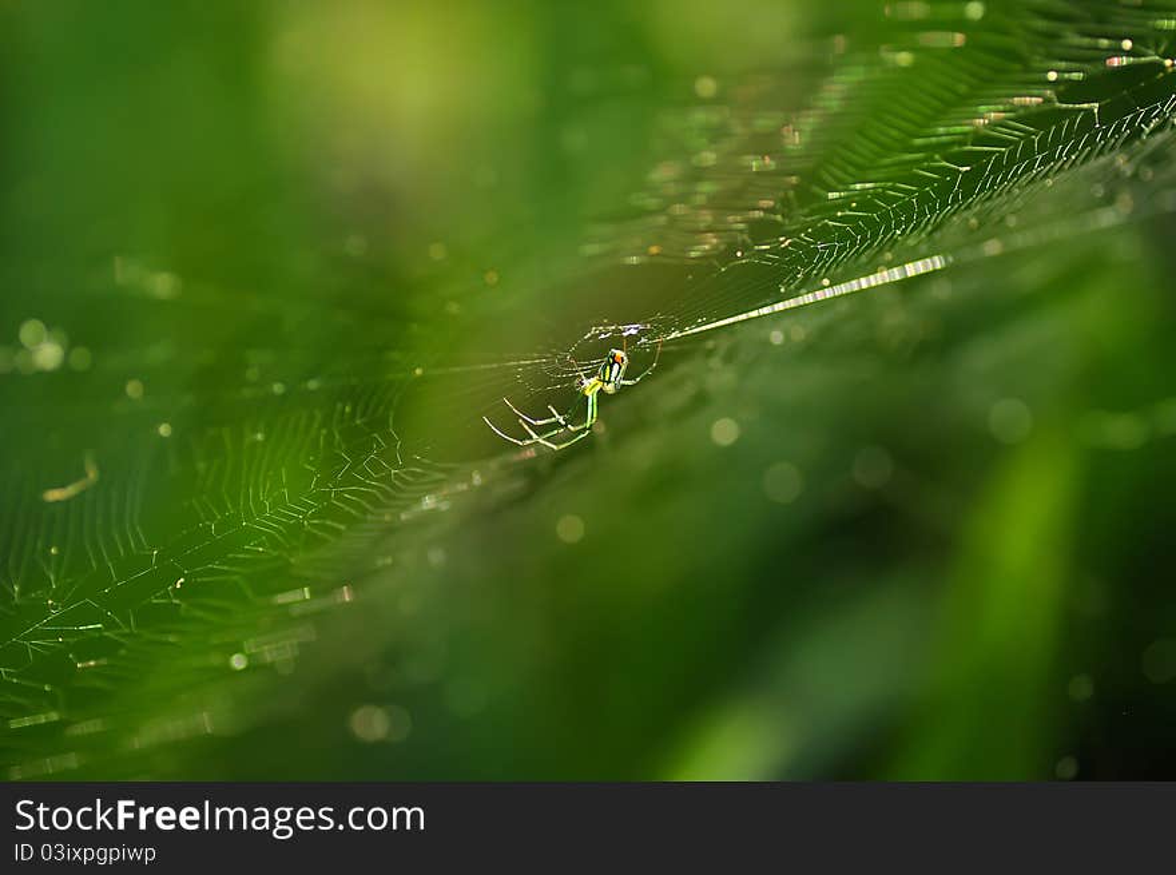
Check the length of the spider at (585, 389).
~2.0 centimetres
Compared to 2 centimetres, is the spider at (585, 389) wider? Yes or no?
no
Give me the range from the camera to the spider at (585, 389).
~16.6 centimetres
